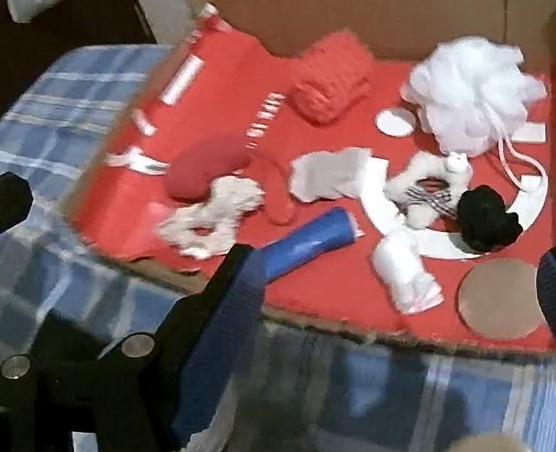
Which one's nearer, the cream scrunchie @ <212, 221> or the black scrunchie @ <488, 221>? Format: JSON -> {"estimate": "black scrunchie"}
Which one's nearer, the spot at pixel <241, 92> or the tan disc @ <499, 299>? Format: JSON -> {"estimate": "tan disc @ <499, 299>"}
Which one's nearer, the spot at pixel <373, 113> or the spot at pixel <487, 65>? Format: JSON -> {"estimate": "spot at pixel <487, 65>"}
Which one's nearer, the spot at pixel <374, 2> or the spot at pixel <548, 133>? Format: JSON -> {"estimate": "spot at pixel <548, 133>"}
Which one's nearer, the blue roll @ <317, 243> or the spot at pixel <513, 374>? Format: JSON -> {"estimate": "spot at pixel <513, 374>"}
